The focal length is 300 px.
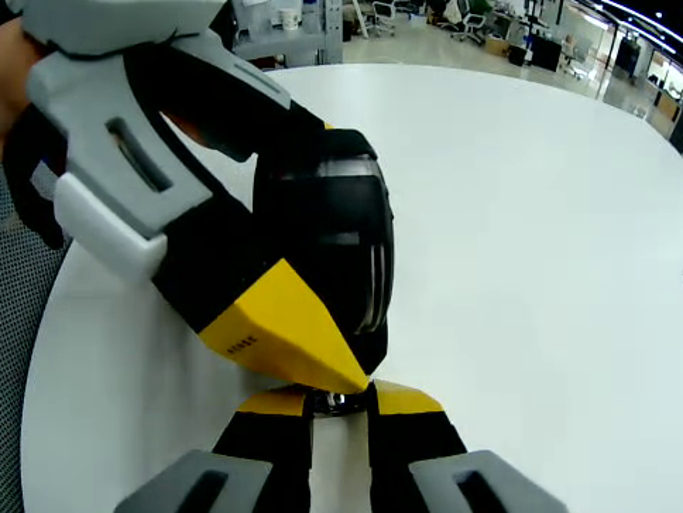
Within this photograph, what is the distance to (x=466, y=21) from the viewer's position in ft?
10.720

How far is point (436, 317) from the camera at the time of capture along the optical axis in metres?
0.150

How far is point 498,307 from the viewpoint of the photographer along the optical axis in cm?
15.2

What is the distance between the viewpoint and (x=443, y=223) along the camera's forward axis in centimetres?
19.0

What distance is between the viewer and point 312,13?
3.154 ft

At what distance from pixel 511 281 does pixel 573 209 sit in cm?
12.3

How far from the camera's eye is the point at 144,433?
4.19 inches

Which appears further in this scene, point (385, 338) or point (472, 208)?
point (472, 208)

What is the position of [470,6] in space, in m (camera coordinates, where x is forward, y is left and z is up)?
(3.151, -2.104, 3.888)

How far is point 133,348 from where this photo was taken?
0.440 feet

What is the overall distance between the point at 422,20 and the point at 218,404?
574.1 centimetres

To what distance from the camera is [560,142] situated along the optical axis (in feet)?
0.920

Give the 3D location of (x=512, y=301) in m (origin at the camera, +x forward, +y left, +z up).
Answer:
(0.154, -0.100, -0.027)

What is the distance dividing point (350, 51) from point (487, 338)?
347.8 cm

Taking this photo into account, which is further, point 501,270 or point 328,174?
point 501,270

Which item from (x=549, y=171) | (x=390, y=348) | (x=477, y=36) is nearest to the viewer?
(x=390, y=348)

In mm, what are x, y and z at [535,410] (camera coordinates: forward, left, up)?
(114, -99, -79)

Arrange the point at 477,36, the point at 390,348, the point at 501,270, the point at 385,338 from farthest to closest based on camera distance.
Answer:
the point at 477,36 > the point at 501,270 > the point at 390,348 > the point at 385,338

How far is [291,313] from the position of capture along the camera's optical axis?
0.069 m

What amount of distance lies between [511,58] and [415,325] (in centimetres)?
449.7

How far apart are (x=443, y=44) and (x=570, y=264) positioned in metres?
4.345

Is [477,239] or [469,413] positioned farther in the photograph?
[477,239]

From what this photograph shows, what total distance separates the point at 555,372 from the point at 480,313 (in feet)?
0.194
